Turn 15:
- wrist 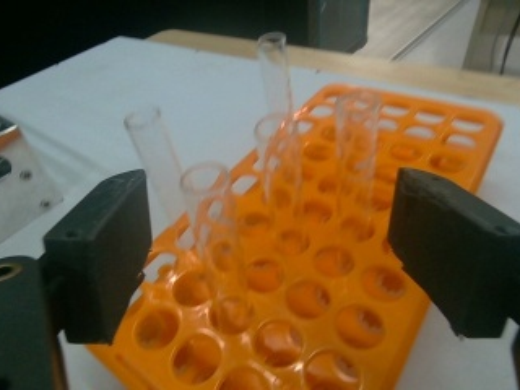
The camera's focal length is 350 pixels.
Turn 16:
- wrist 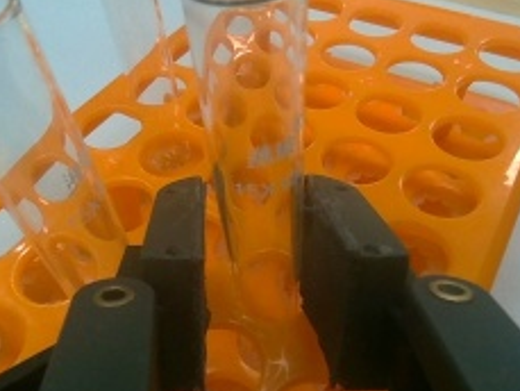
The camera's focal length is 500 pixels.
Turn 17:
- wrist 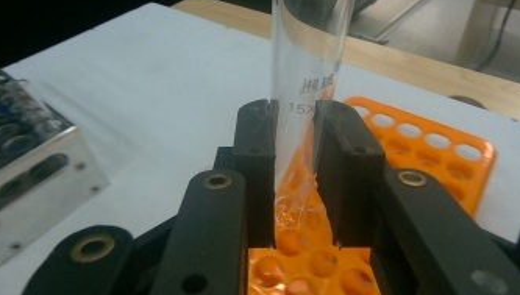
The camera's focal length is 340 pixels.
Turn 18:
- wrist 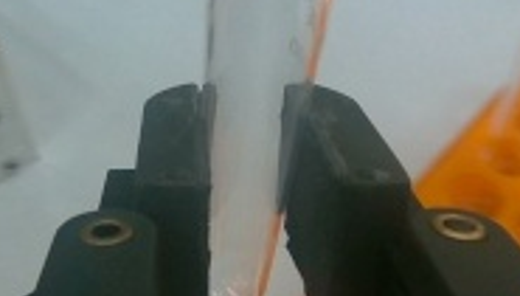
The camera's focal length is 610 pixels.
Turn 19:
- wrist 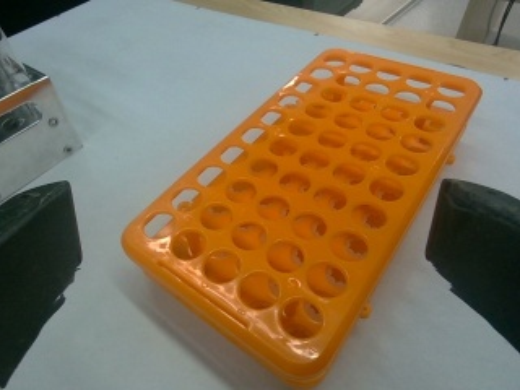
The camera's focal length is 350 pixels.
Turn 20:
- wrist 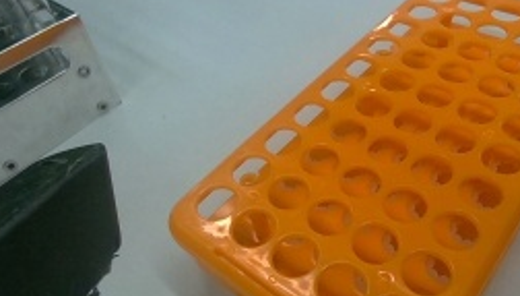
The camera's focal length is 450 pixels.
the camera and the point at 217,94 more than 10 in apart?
Yes

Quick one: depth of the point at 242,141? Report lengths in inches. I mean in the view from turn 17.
Roughly 3.3 in

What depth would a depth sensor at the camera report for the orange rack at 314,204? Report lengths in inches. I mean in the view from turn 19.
Roughly 7.8 in

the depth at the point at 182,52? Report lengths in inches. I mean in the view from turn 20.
Roughly 14.9 in

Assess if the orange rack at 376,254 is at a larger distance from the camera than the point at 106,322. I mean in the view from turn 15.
Yes

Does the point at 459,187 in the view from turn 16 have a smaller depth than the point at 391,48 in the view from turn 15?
Yes

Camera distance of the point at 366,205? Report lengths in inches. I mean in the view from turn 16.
Roughly 3.6 in

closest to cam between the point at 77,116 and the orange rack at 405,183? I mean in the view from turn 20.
The orange rack at 405,183

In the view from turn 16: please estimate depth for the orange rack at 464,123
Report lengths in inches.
Roughly 5.8 in

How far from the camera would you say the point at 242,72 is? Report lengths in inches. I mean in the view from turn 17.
Roughly 17.2 in

